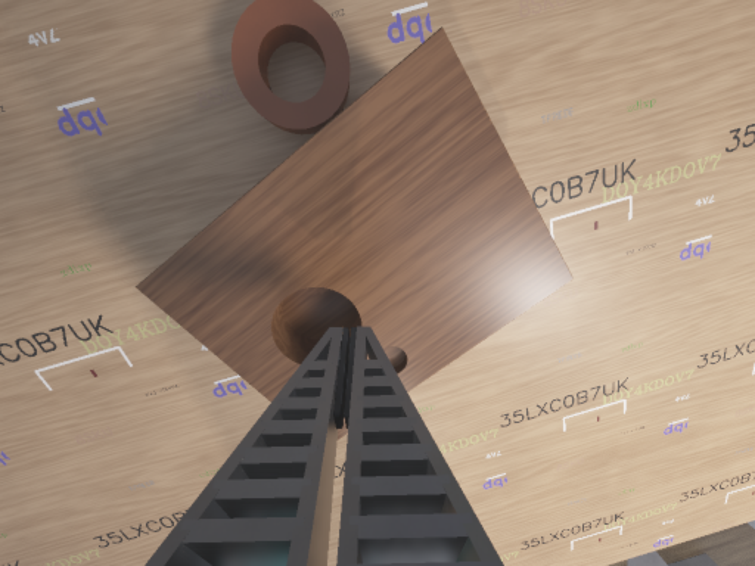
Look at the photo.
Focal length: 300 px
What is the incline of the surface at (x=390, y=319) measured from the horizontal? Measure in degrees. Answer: 0
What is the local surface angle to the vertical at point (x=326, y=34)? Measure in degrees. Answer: 90
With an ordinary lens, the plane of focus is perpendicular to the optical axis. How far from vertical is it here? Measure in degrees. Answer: 70
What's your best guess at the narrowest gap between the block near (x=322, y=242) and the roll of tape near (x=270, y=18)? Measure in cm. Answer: 0.9
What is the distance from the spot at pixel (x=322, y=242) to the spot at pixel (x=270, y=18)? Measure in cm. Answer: 11.0
